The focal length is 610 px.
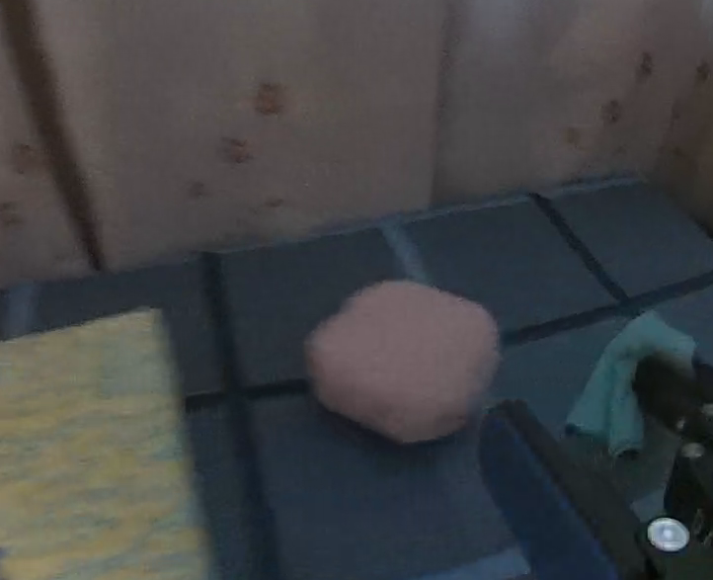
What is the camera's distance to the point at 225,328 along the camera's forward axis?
28.3 centimetres

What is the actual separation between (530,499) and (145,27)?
24.0cm

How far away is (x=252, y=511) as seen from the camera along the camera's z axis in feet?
0.699

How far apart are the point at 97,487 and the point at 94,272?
0.646 ft

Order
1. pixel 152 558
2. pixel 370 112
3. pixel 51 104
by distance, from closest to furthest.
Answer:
1. pixel 152 558
2. pixel 51 104
3. pixel 370 112

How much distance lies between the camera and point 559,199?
372 millimetres

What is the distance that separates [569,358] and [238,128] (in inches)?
7.77

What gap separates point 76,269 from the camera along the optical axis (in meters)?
0.315

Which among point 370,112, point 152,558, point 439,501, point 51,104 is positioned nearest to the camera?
point 152,558

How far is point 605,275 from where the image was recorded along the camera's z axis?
1.046ft

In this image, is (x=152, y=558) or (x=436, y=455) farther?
(x=436, y=455)

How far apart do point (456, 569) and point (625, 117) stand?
0.967ft

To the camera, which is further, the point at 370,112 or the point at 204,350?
the point at 370,112

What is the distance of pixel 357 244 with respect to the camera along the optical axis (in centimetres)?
33.4

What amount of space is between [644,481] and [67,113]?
0.306m

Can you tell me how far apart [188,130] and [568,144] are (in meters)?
0.237

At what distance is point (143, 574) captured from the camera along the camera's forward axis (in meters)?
0.139

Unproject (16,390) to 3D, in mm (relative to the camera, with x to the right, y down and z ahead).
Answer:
(-113, 37, 179)

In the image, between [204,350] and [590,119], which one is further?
[590,119]

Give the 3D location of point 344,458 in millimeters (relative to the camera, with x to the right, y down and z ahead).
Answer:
(-3, 67, 233)

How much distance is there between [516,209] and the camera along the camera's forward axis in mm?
362

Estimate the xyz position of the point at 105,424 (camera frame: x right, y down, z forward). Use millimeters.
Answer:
(-76, 43, 172)

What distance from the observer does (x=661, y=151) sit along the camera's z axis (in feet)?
1.301
